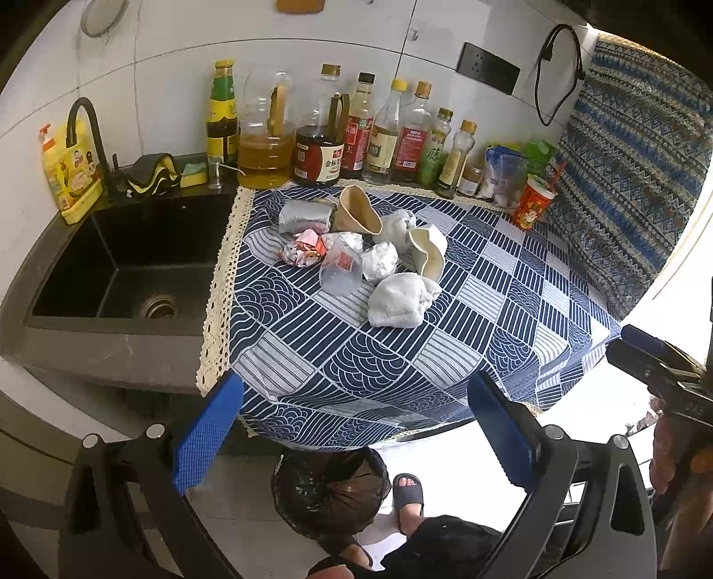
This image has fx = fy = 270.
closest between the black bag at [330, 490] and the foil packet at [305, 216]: foil packet
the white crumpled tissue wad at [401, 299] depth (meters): 0.32
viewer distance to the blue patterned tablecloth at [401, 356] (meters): 0.32
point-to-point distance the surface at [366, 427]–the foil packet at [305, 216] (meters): 0.36
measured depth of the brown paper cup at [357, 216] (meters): 0.40
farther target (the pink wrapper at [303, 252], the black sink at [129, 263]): black sink
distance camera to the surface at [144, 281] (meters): 0.53
